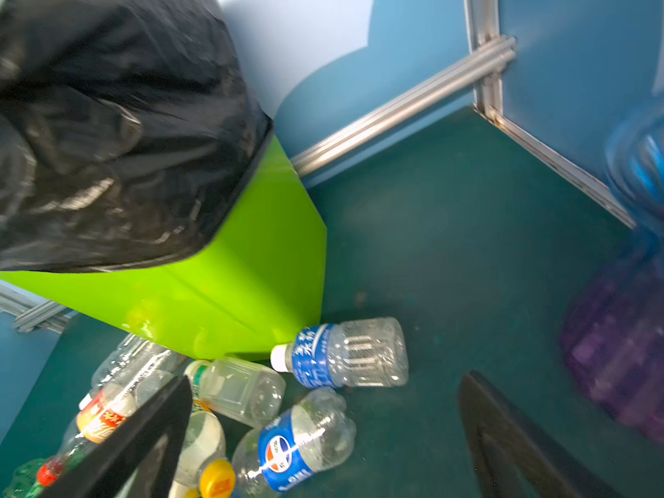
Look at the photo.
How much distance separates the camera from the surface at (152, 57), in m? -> Roughly 0.178 m.
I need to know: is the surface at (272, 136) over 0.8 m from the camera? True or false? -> False.
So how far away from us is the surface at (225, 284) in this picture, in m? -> Roughly 0.268 m.
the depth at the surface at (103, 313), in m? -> Roughly 0.317 m.
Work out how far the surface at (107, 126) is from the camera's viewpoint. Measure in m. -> Roughly 0.163 m.
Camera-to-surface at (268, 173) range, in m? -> Roughly 0.343 m.
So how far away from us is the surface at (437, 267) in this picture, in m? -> Roughly 0.379 m.
